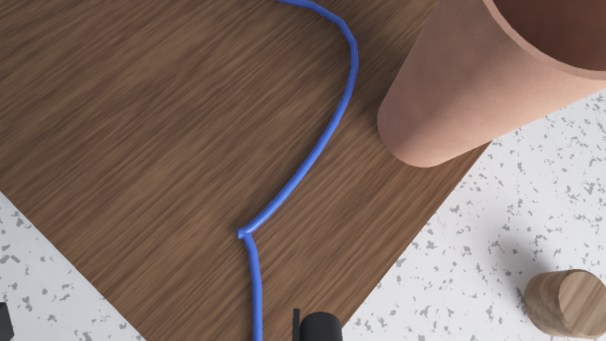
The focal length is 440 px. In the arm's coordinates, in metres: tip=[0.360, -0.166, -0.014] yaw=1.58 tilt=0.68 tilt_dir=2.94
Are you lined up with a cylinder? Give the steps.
Cylinder: pixel (567, 304)
Where the gripper would land if lowered vertically: (171, 318)
Gap right in the picture ≈ 0.175 m
Gap up in the picture ≈ 0.009 m
Picture right, in the arm's axes = (cos(yaw), sin(yaw)) = (cos(1.58), sin(1.58)) = (-0.009, 1.000)
Picture up, in the arm's axes = (-sin(yaw), cos(yaw)) = (-1.000, -0.009)
Move = gap right * picture right + gap up * picture up = 0.175 * (-0.009, 1.000) + 0.009 * (-1.000, -0.009) = (-0.011, 0.175) m
Goal = tip + move = (0.360, -0.166) + (-0.011, 0.175) = (0.349, 0.009) m
Distance to move = sqrt((-0.011)^2 + 0.175^2) = 0.175 m
Lined up (within 0.02 m)? 0.175 >= 0.02, so no
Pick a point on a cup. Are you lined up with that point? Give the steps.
Cup: pixel (490, 73)
Where the gripper would land if lowered vertically: (171, 318)
Gap right in the picture ≈ 0.099 m
Gap up in the picture ≈ 0.077 m
Picture right, in the arm's axes = (cos(yaw), sin(yaw)) = (cos(1.58), sin(1.58)) = (-0.009, 1.000)
Picture up, in the arm's axes = (-sin(yaw), cos(yaw)) = (-1.000, -0.009)
Move = gap right * picture right + gap up * picture up = 0.099 * (-0.009, 1.000) + 0.077 * (-1.000, -0.009) = (-0.078, 0.098) m
Goal = tip + move = (0.360, -0.166) + (-0.078, 0.098) = (0.282, -0.068) m
Distance to move = sqrt((-0.078)^2 + 0.098^2) = 0.125 m
Lined up (within 0.02 m)? 0.125 >= 0.02, so no
